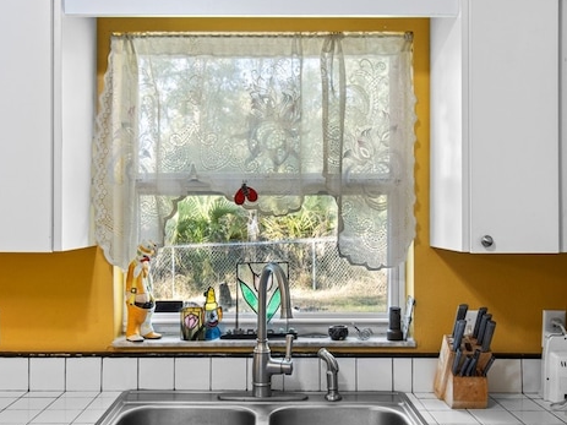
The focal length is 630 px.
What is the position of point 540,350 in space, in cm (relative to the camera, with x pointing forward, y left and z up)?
(211, -85, -46)

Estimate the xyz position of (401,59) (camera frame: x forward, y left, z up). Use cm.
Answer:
(212, -39, 51)

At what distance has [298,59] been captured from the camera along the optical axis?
2113 millimetres

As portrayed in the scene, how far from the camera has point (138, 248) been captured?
2.09 meters

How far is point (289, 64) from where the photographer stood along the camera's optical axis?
6.92ft

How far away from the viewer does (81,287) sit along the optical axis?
2094 millimetres

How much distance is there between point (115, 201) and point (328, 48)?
871mm

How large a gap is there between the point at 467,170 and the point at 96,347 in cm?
131

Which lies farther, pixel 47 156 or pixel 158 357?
pixel 158 357

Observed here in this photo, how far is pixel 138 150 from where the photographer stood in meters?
2.09

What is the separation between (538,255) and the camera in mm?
2130

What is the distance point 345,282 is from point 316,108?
2.02 ft

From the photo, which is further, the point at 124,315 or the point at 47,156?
the point at 124,315

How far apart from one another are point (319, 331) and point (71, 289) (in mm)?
857

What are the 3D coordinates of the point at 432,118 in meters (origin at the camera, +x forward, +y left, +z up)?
(2.08, -0.49, 0.31)

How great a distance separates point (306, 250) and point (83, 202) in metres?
0.77

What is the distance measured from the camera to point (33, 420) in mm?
1751

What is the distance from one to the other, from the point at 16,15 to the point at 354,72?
1.06 m

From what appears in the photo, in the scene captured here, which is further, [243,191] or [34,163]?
[243,191]

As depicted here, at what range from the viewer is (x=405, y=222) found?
210 centimetres

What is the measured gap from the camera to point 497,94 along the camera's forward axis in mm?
1805
